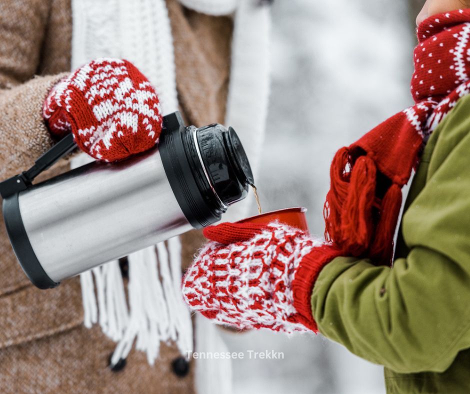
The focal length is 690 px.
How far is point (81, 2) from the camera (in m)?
1.132
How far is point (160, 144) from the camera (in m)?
0.898
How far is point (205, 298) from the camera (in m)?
0.838
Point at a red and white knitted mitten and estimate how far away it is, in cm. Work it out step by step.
Location: (257, 276)
Opposite edges: (184, 281), (338, 254)
Apparent size = sqrt((338 - 184)^2 + (281 - 254)^2) = 156 px
Real size: about 18.0 cm
Distance from the camera = focal length * real size / apparent size = 690 * 18.0 / 156 = 79.6 cm
